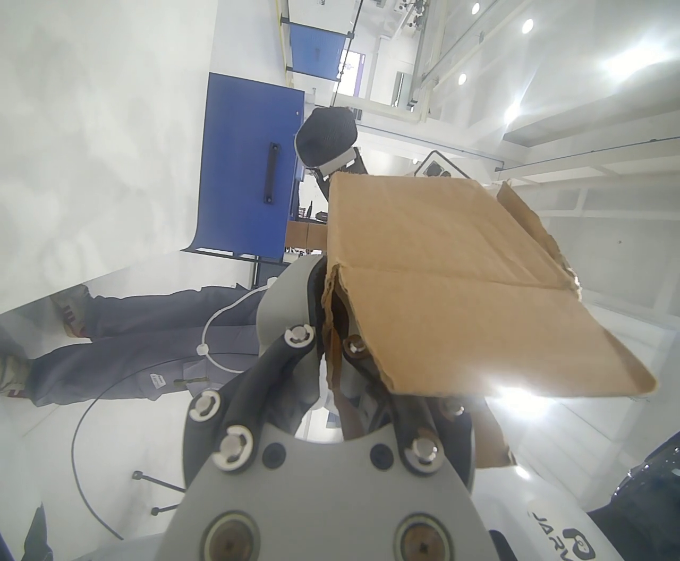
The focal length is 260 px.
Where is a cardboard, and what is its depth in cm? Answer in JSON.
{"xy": [464, 300], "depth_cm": 9.2}
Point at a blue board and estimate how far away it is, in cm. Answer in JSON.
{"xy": [248, 116], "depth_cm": 56.7}
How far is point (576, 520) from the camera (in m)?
0.24
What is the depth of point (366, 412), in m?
0.08
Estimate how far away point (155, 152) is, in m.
0.35
